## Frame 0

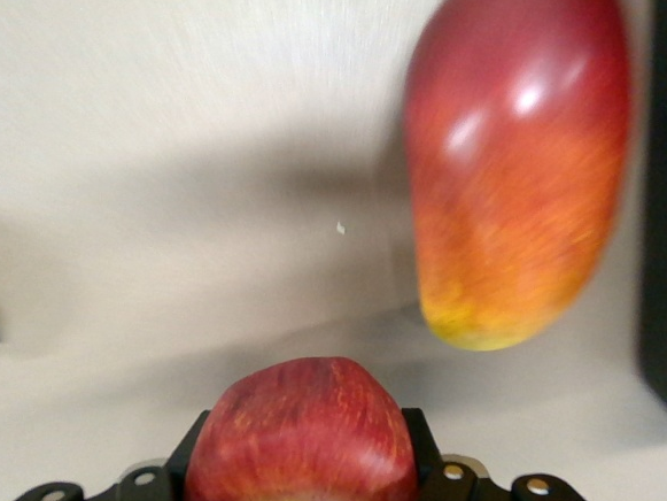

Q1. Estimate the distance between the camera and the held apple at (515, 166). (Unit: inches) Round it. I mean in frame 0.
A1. 4

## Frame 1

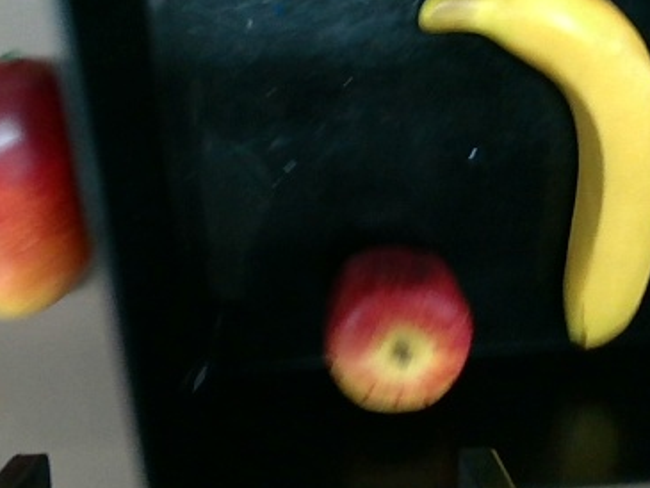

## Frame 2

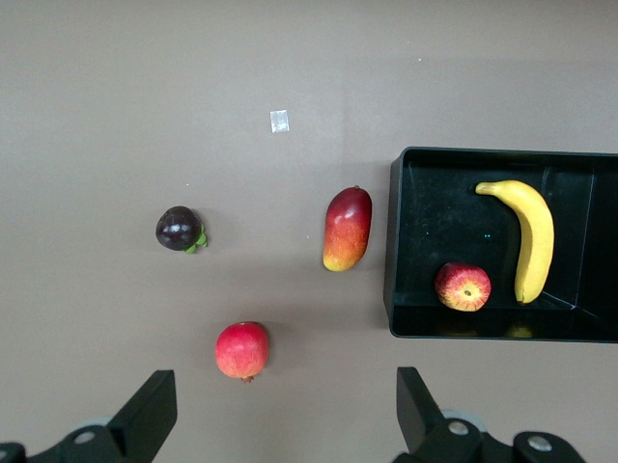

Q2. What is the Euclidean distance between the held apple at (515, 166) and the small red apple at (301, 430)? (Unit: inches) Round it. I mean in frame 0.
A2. 3

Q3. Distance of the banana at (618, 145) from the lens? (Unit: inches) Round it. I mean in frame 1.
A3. 12

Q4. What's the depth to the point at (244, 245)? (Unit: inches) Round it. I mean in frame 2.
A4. 22

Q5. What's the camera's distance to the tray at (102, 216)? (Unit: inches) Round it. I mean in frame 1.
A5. 10

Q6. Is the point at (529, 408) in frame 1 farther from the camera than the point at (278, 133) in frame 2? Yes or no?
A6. No

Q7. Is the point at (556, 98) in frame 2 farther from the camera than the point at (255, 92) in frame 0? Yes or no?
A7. Yes

